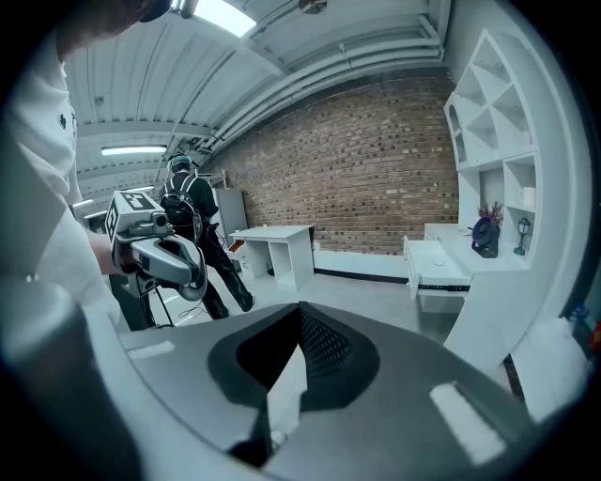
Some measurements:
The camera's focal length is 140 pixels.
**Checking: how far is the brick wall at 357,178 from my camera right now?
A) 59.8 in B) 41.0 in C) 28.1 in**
A

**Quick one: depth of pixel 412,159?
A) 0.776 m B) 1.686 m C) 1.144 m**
C

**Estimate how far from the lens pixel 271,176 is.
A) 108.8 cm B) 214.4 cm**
B

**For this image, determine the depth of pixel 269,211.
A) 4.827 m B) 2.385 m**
B

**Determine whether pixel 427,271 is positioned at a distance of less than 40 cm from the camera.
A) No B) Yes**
A

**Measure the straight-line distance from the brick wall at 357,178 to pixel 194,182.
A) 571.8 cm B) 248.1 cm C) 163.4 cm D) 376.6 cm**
C

